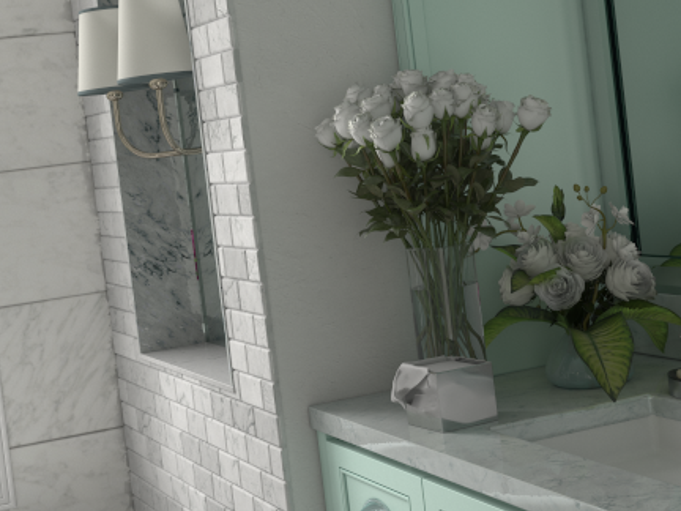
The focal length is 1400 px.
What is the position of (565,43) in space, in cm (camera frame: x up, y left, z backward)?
(45, -47, -299)

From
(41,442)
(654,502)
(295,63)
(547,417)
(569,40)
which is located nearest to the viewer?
(654,502)

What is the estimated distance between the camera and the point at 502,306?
295 cm

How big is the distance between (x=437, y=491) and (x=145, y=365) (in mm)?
1435

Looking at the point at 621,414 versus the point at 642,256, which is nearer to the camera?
the point at 621,414

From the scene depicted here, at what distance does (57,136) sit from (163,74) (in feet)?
2.97

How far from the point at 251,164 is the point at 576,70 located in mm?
749

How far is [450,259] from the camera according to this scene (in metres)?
2.63

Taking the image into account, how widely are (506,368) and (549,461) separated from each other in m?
0.75

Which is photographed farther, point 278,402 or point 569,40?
point 569,40

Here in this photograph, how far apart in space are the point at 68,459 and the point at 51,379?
0.76 ft

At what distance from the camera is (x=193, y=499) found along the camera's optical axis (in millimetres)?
3409

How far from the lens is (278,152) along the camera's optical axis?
2791 millimetres

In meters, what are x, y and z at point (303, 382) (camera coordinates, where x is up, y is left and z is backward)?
(-0.25, 0.08, -2.83)

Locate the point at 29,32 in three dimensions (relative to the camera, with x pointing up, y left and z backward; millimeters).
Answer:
(613, 856, -3768)

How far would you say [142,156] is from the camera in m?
3.42

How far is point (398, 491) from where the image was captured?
2.52m

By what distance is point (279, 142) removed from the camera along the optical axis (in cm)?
279

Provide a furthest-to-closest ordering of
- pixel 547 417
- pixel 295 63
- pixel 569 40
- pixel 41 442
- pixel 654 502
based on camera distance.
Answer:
pixel 41 442
pixel 569 40
pixel 295 63
pixel 547 417
pixel 654 502

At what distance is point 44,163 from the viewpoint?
3.80m

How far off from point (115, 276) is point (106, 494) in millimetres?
626

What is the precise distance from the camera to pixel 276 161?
2.79 m

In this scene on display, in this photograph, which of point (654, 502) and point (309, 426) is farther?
point (309, 426)
